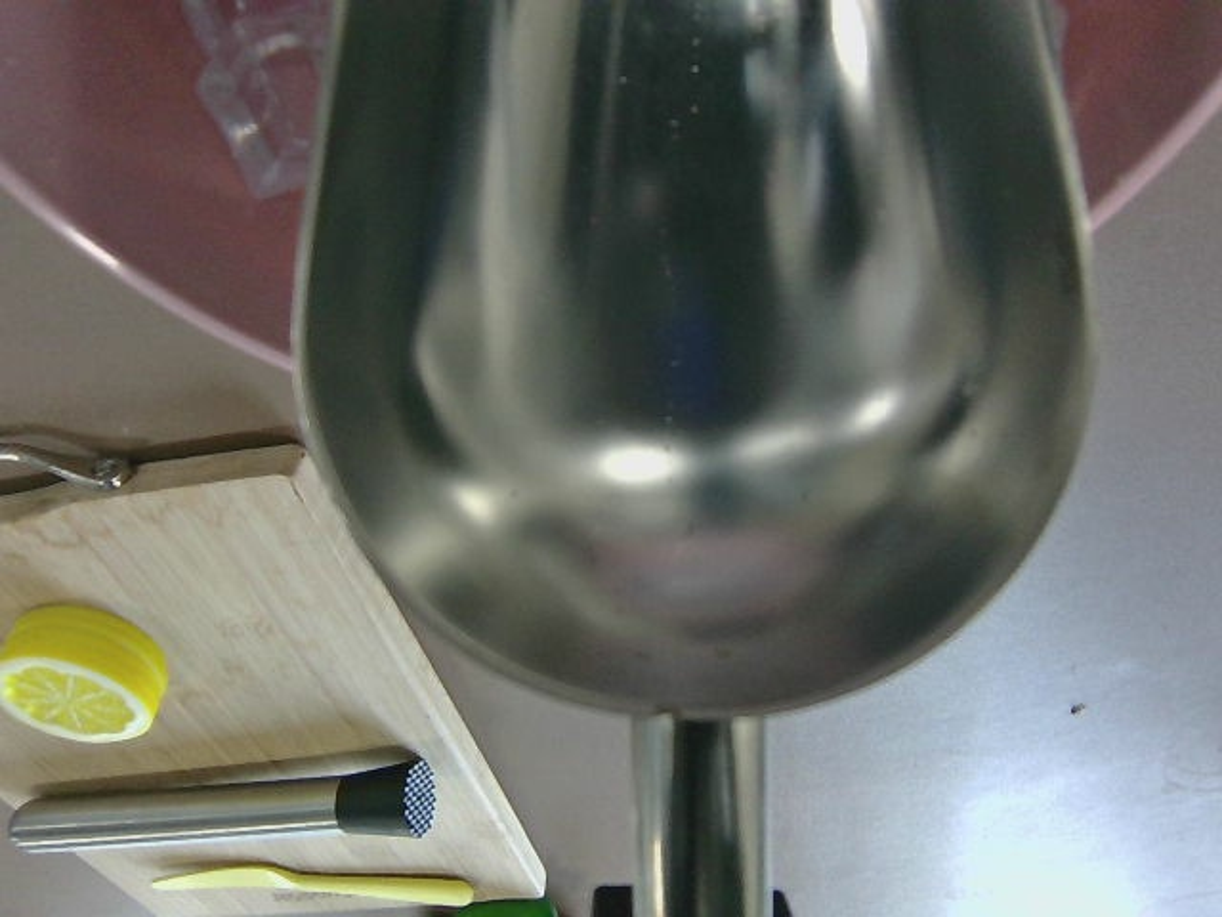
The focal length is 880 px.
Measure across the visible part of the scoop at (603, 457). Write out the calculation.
True span ~ 12.2 cm
Endpoints: (317, 457), (1072, 457)
Apparent span = 1072 - 317 = 755 px
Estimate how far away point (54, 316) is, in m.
0.26
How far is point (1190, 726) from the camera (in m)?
0.40
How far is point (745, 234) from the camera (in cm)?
12.6
